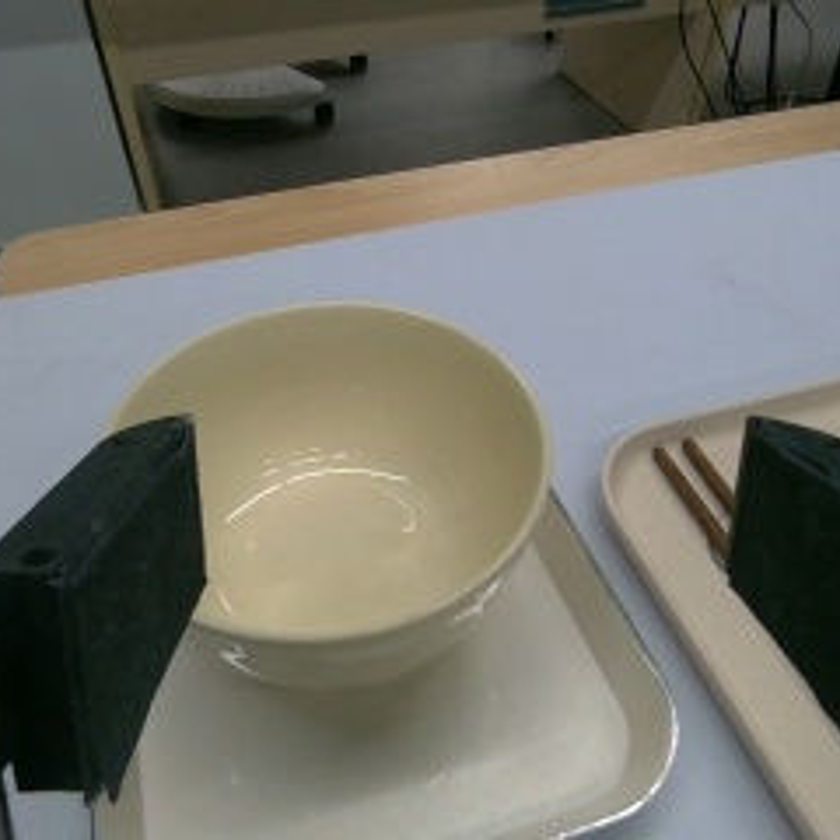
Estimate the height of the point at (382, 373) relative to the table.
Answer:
Its height is 4.7 cm.
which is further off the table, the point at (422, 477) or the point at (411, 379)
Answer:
The point at (411, 379) is higher.
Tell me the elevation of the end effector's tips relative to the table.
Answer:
The tips are 13.0 cm up.
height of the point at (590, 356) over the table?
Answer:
Its height is 0.0 cm.
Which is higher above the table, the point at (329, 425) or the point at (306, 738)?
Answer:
It's the point at (329, 425).
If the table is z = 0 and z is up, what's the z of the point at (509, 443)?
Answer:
Its height is 5.4 cm.
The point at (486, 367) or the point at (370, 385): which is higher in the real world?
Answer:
The point at (486, 367) is higher.
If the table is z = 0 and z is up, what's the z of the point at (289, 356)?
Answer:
It's 5.3 cm up.
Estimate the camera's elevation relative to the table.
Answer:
The camera is at 21.5 cm.
